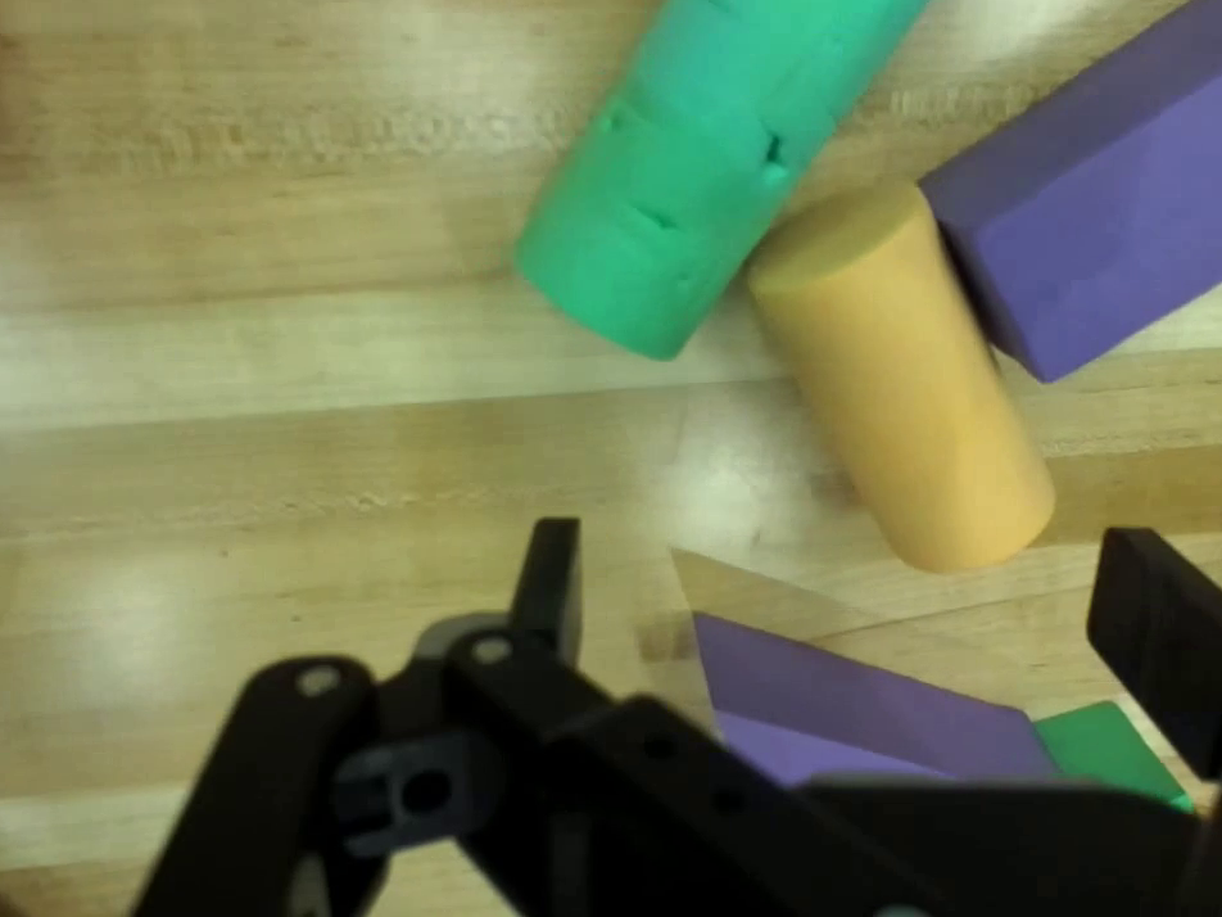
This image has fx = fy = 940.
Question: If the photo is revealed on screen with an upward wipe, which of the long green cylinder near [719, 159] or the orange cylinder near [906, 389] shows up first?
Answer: the orange cylinder

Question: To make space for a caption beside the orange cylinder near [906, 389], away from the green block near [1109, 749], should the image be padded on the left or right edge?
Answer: left

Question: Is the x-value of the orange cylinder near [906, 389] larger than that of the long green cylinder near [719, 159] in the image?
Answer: yes

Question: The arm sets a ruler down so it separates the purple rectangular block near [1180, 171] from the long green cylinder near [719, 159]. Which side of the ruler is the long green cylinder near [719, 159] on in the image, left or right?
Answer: left

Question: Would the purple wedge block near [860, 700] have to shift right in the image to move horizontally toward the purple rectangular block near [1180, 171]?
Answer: yes

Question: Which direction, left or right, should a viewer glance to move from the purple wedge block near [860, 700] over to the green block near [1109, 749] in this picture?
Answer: right

